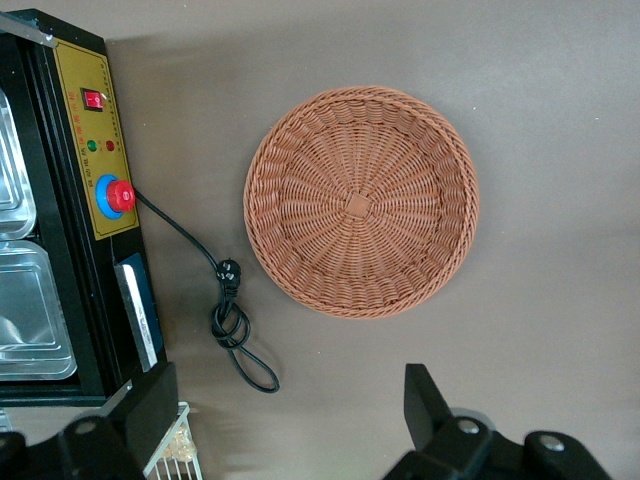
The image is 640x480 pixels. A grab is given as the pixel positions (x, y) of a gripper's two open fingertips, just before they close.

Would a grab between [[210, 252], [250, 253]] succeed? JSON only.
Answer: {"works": false, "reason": "slips"}

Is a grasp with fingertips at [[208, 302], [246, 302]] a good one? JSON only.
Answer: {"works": true}

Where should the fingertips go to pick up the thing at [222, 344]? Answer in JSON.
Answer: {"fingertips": [[216, 294], [255, 338]]}

